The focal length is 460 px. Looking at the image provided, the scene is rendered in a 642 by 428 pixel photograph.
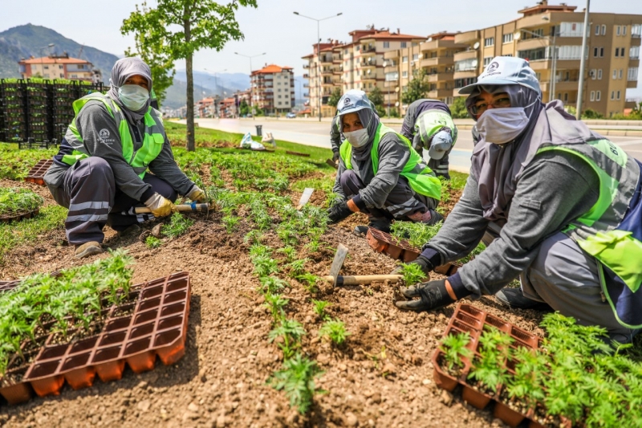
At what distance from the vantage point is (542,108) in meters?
2.86

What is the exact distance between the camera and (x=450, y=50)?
197ft

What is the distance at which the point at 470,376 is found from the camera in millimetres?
2041

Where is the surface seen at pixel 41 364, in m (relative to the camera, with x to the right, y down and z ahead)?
(-1.35, 0.73, 2.23)

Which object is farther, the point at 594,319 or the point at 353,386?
the point at 594,319

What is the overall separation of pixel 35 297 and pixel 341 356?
1.61 meters

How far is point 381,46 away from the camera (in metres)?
75.0

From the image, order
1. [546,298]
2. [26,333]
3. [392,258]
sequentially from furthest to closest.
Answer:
[392,258], [546,298], [26,333]

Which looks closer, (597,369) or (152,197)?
(597,369)

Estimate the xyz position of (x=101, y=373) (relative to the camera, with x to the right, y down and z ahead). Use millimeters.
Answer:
(-1028, 748, 2166)

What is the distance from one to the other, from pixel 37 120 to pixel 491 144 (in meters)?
12.1

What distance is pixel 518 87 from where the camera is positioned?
2.73m

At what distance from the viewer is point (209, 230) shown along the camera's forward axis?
13.8 feet

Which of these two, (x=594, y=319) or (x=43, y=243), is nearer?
(x=594, y=319)

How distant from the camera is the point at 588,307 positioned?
2.61 metres

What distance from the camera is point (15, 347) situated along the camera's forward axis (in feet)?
7.23

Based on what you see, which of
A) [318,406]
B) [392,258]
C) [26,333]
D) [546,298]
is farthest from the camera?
[392,258]

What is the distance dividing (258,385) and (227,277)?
118 cm

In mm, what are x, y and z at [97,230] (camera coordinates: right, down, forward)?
(-2053, 147, 4250)

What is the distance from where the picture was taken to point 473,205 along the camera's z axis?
329cm

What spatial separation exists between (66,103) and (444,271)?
11463 millimetres

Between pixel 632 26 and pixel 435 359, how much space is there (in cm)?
6032

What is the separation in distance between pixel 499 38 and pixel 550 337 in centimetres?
5543
